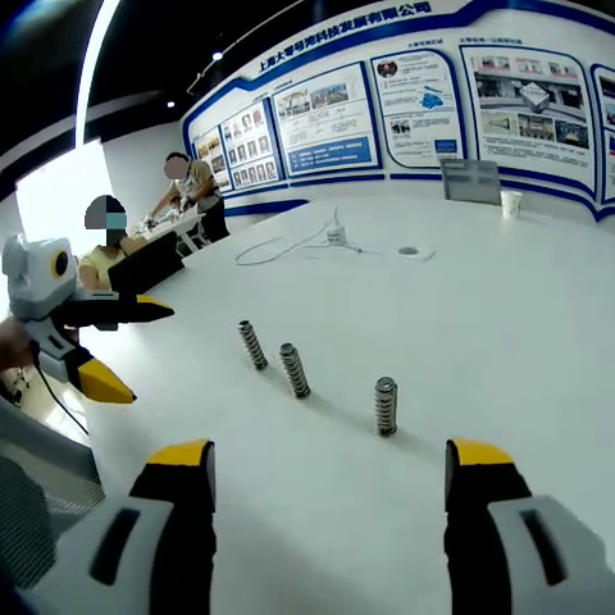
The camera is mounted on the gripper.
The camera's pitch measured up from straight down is 60°.
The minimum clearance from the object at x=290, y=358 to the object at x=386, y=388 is 7.6 centimetres.
